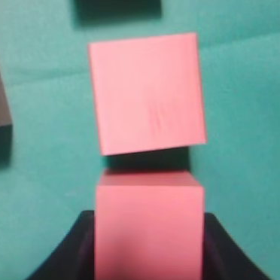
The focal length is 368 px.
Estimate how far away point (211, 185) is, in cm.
13.5
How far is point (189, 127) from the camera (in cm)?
10.0
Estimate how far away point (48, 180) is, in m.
0.129
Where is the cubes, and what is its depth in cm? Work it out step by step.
Position in the image: (148, 231)
Edge pixels: (94, 232), (203, 232)
Apparent size = 203 − 94 = 109 px
Physical size ≈ 2.9 cm
Distance = focal length × physical size ÷ apparent size = 368 × 2.9 ÷ 109 = 9.8 cm
